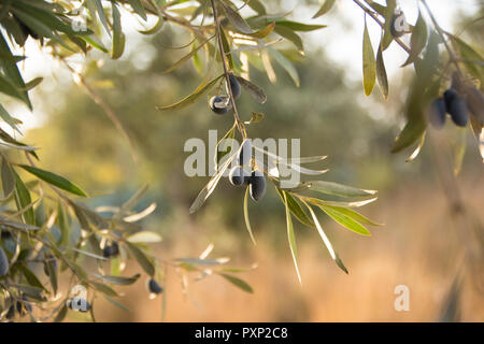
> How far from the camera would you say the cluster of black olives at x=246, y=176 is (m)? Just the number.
0.473
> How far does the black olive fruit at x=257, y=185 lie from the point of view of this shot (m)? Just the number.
0.466
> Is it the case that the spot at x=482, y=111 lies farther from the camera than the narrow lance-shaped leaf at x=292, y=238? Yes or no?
No
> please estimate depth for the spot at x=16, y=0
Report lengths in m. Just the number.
0.459
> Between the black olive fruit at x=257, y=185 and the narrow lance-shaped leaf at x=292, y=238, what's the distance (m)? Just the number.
0.058
